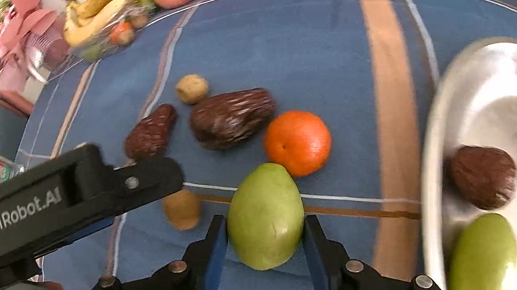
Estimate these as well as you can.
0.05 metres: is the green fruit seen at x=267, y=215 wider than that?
nope
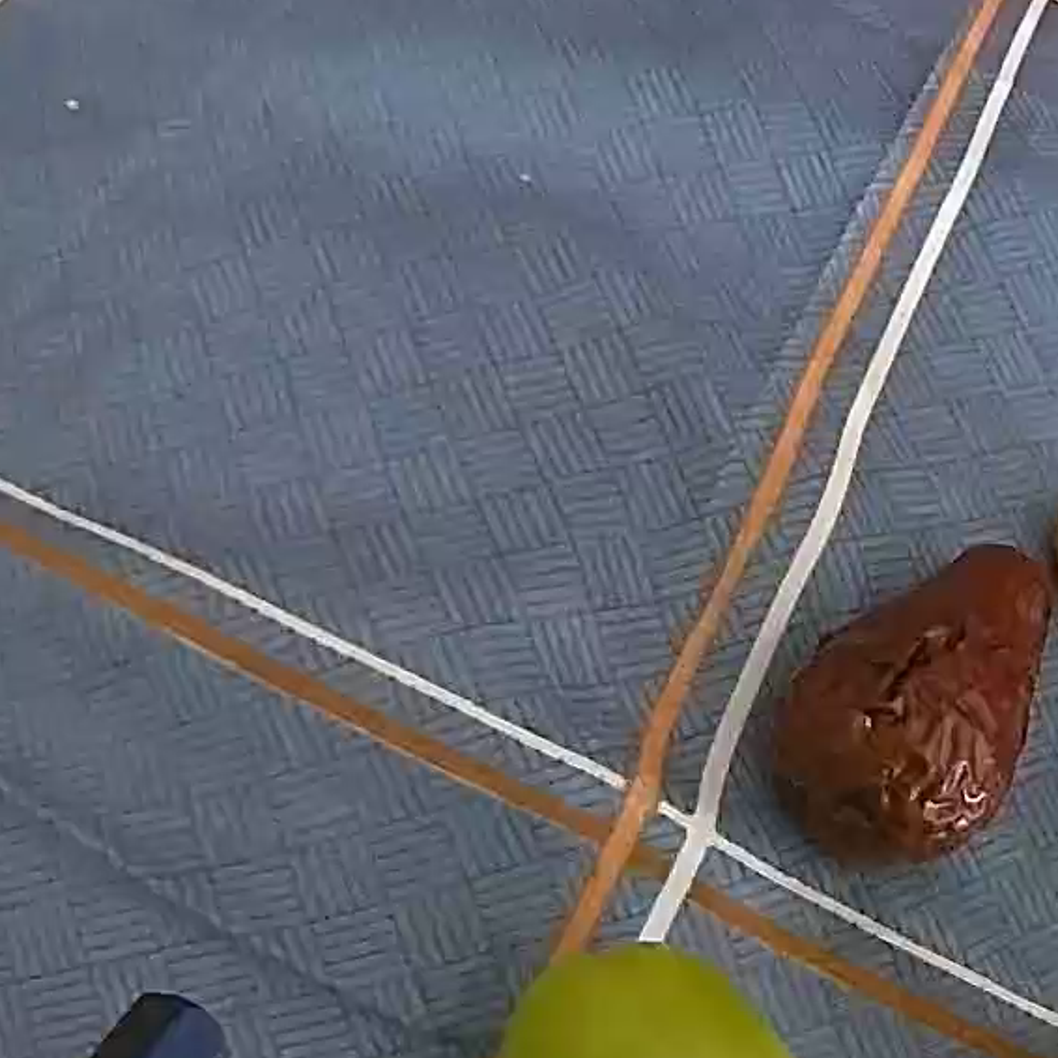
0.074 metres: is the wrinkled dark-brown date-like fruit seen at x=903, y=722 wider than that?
nope
